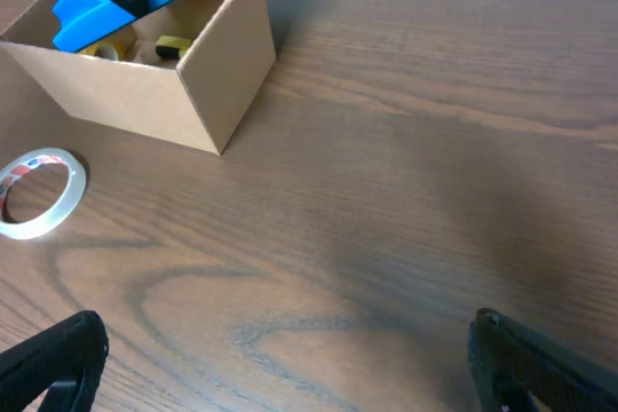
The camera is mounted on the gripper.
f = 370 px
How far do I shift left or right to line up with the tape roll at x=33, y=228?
Best guess: 22 cm left.

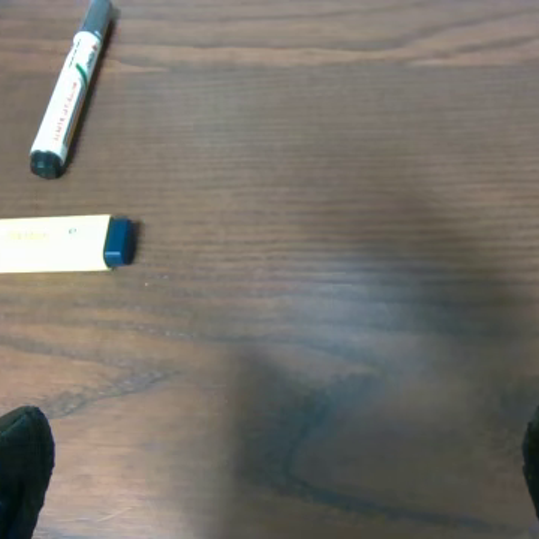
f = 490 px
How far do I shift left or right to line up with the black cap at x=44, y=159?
Best guess: 12 cm left.

